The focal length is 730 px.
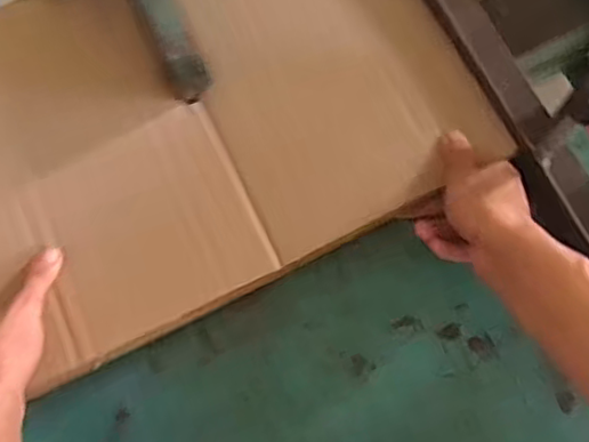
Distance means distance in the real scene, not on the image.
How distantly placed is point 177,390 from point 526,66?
0.432 meters

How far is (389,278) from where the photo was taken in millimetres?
584

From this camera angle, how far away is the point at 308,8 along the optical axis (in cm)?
62.5

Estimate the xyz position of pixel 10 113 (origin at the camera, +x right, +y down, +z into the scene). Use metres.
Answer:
(-0.235, -0.090, 0.595)

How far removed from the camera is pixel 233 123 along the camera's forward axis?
0.600 m

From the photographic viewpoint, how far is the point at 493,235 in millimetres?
487

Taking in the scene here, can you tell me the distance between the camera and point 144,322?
21.93 inches

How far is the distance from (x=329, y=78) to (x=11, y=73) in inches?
10.58

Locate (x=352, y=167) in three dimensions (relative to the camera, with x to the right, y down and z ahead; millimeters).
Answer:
(47, -44, 587)

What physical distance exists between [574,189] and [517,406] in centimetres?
18.1

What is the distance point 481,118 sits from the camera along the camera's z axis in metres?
0.581

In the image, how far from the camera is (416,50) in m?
0.591

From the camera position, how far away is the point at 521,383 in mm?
575

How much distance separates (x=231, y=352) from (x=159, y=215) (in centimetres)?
12.1

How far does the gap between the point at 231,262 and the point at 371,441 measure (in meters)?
0.174

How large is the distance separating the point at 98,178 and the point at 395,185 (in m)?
0.239

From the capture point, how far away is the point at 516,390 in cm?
57.5

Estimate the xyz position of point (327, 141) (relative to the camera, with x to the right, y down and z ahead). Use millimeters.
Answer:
(27, -66, 593)
